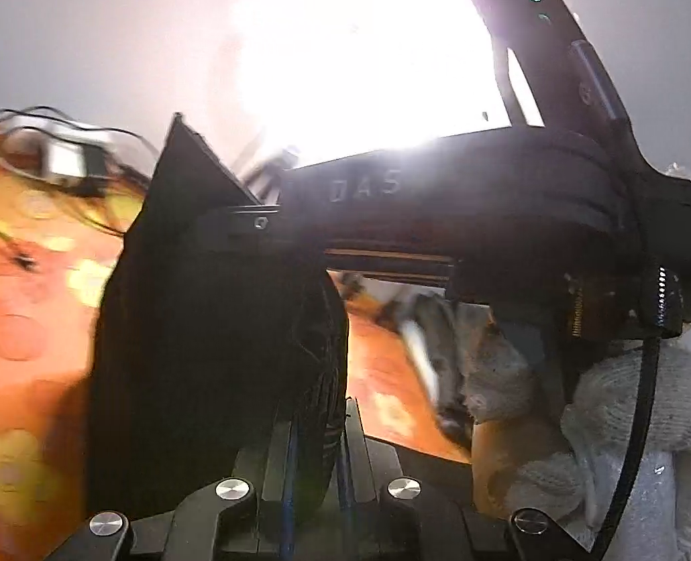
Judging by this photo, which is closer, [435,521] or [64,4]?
[435,521]

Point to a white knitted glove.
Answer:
(655, 440)

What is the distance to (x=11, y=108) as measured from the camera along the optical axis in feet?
1.392

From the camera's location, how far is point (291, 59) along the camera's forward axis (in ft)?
1.625

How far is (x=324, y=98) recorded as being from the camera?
20.97 inches

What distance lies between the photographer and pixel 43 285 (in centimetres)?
30.8

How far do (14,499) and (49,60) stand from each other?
55.3 centimetres

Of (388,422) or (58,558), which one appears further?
(388,422)

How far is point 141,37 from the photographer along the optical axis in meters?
0.432

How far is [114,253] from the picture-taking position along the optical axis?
40.7 centimetres

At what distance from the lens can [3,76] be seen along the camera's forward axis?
39.4cm

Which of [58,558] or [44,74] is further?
[44,74]

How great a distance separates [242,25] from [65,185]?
306 millimetres

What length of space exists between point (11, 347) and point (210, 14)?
45.4 centimetres

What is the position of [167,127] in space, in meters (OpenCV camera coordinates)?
(-0.246, -0.220, 0.515)

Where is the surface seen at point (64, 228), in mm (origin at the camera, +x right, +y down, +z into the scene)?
(-311, -62, 382)

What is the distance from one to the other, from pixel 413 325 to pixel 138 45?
58.6 cm

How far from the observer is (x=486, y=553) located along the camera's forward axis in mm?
61
